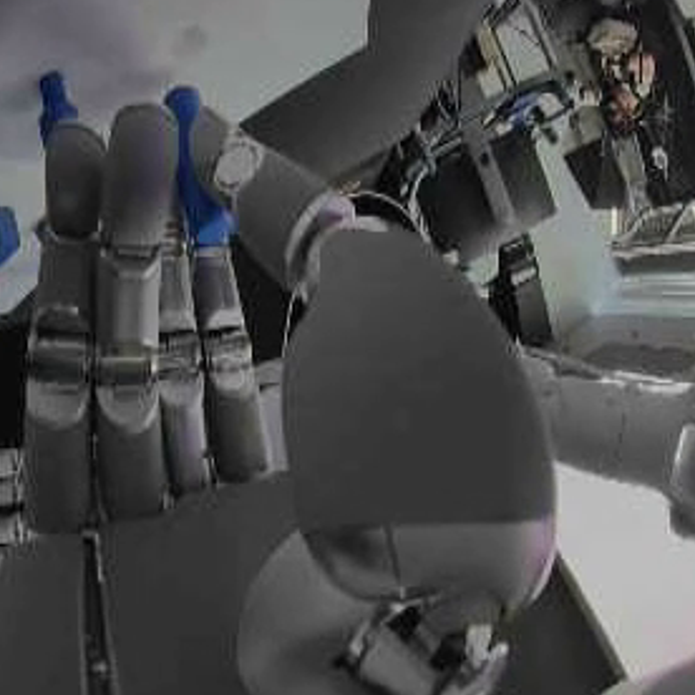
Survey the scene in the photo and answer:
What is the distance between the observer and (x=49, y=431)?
0.059 metres

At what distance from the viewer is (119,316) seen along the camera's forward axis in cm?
7.0

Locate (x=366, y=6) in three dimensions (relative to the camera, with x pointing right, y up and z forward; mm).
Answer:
(17, 136, 136)

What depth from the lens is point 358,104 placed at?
286mm

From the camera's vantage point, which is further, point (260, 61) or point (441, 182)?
point (441, 182)

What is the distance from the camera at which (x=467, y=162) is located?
1.174 m

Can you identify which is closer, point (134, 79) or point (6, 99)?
point (6, 99)

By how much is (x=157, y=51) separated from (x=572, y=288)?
3746 mm

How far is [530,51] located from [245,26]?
10.209 feet

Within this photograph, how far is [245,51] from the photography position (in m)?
0.120

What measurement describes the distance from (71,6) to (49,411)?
0.088 metres

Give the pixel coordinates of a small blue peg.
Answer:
[187, 164]

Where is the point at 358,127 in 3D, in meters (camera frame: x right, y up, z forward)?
(0.020, 0.202, 0.359)

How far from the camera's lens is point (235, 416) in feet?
0.347

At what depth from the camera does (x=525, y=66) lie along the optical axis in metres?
2.216

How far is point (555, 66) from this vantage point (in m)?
0.849

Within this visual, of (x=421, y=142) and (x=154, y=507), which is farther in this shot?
(x=421, y=142)

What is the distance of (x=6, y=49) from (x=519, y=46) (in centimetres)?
319.9
